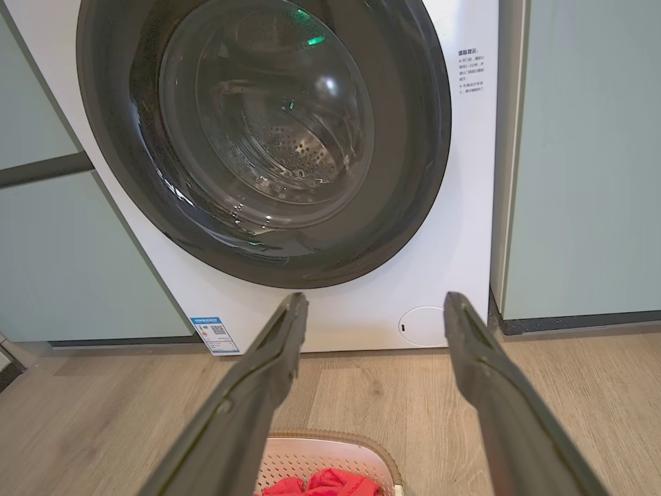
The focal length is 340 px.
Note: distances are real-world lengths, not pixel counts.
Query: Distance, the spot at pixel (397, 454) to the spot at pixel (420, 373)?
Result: 6.3 inches
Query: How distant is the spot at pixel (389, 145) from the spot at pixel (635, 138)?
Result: 13.5 inches
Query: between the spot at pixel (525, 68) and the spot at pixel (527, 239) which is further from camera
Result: the spot at pixel (527, 239)
